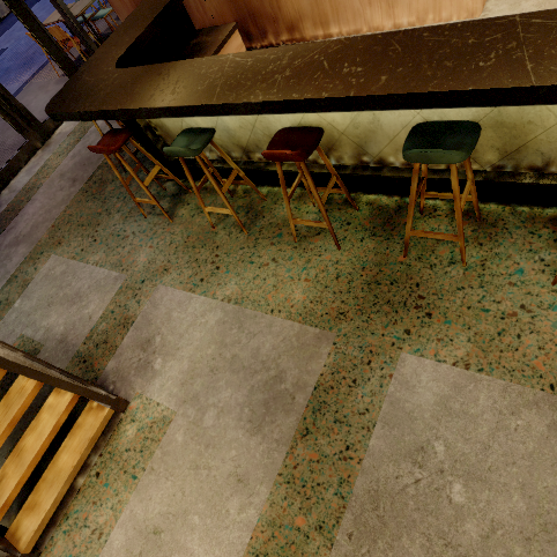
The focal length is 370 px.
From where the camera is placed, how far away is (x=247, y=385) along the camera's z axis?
110 inches

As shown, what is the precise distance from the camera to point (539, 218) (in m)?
2.64

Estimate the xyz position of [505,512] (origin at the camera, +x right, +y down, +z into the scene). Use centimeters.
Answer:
(121, 124, 179)

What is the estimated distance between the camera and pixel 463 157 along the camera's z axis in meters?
2.03

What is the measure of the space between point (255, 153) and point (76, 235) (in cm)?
268

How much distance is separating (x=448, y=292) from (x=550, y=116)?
1.23 m

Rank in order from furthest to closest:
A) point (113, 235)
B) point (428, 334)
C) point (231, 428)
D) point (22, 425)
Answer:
point (113, 235) → point (22, 425) → point (231, 428) → point (428, 334)

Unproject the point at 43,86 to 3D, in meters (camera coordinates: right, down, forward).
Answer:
(-5.11, -4.15, 8.82)

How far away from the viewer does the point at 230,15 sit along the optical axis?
5637 mm

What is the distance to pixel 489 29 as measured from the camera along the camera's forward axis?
82.0 inches

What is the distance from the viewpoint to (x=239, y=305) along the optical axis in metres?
3.27

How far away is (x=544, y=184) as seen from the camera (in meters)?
2.54

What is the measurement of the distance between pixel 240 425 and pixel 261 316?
2.97 ft

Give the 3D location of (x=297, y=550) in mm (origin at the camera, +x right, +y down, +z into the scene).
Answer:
(115, 1628, 2063)

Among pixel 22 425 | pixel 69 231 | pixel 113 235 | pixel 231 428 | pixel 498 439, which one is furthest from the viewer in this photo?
pixel 69 231

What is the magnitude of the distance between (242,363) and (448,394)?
1.54m

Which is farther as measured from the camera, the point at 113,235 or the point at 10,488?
the point at 113,235

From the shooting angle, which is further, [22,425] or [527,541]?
[22,425]

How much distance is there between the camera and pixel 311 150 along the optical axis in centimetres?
258

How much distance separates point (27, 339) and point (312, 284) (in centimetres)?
327

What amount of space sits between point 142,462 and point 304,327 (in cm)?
162

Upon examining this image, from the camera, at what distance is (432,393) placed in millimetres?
2261

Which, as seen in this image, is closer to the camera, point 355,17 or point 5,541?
point 5,541
